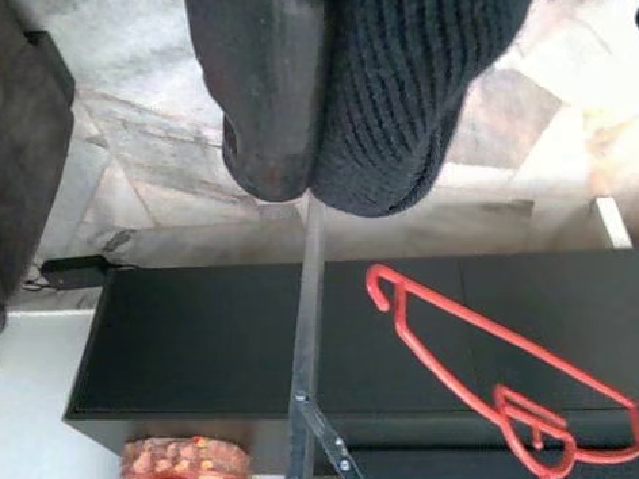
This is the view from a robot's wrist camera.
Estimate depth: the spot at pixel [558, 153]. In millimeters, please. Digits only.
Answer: 1175
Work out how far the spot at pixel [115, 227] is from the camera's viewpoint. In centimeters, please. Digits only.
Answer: 141.0
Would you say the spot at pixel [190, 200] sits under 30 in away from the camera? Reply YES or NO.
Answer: NO.
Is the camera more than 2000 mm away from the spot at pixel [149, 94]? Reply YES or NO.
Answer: NO.
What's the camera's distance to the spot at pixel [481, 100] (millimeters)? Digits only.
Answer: 1059
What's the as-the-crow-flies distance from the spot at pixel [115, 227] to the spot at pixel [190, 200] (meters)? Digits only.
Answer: 0.248
